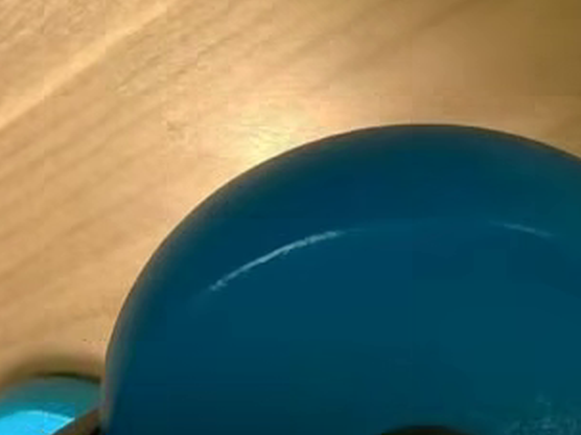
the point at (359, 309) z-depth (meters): 0.063
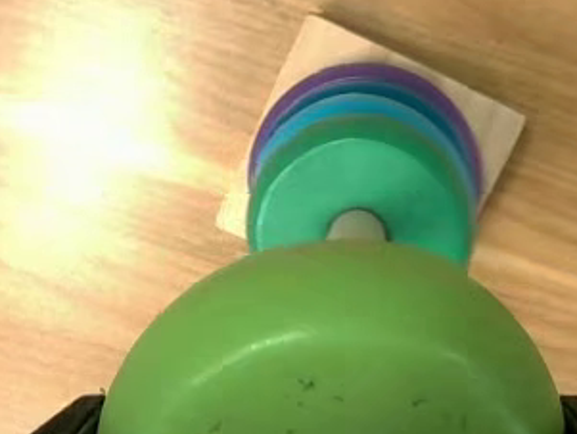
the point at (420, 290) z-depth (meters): 0.081
